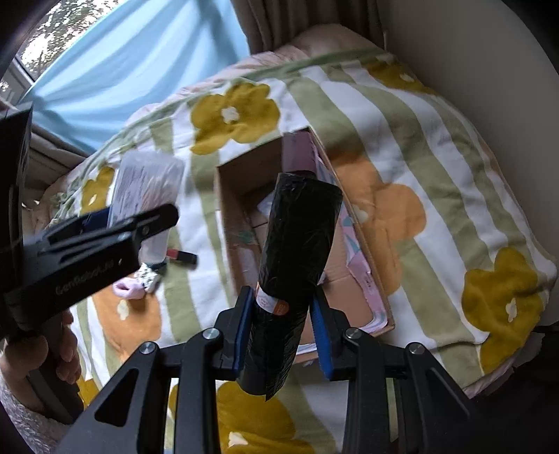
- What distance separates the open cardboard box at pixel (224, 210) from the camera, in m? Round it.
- ~0.29 meters.
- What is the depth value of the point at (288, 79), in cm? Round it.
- ~43 centimeters.
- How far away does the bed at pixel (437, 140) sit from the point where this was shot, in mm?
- ~306 millimeters.
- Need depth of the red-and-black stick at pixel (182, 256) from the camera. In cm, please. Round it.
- ~37 centimeters.
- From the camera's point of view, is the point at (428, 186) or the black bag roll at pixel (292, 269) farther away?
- The point at (428, 186).
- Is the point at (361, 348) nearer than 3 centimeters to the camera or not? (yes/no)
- No.
